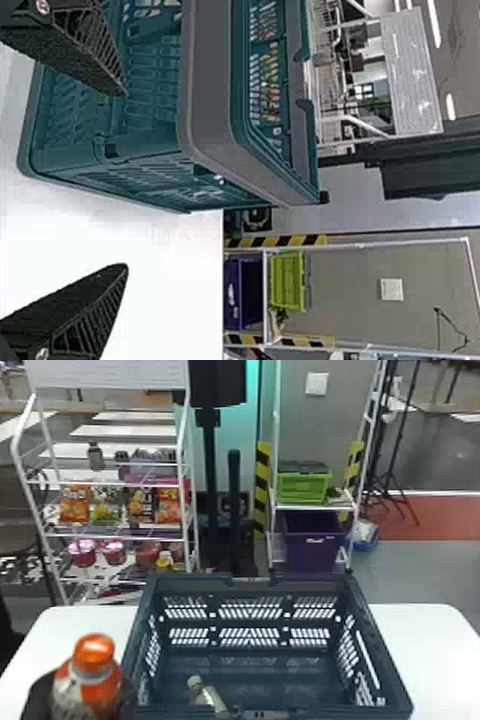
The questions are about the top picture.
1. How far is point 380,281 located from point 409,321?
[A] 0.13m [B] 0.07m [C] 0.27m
[C] 0.27m
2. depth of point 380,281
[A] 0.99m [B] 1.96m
[B] 1.96m
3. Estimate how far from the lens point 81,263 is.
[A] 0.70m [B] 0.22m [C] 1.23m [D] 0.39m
[D] 0.39m
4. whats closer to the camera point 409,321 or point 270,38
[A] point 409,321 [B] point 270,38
[B] point 270,38
